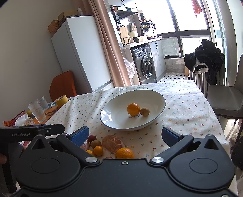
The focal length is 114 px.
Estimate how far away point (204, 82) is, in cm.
99.7
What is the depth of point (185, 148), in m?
0.069
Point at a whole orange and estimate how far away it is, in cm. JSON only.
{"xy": [124, 153], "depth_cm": 20.5}
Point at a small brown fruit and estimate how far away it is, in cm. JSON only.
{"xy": [144, 111], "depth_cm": 33.2}
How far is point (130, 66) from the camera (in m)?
1.578
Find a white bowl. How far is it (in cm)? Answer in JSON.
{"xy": [115, 109], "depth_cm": 40.6}
